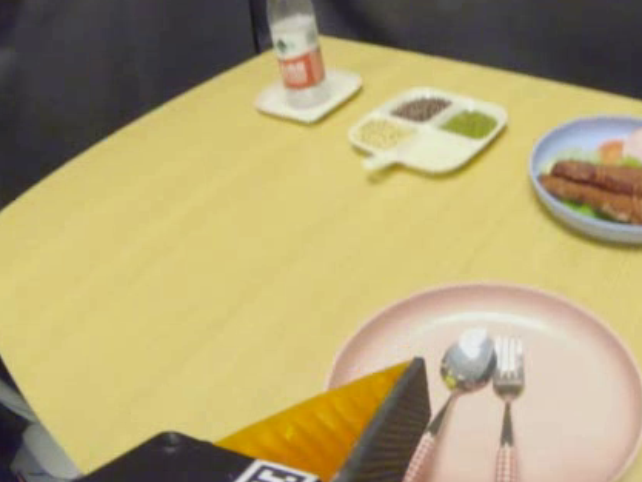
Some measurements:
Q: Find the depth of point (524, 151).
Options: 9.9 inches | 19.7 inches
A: 19.7 inches
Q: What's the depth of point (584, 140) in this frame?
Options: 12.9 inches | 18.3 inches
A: 18.3 inches
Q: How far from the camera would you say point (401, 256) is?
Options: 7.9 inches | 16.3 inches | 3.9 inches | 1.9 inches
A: 16.3 inches
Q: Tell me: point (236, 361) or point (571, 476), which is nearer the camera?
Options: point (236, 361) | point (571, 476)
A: point (571, 476)
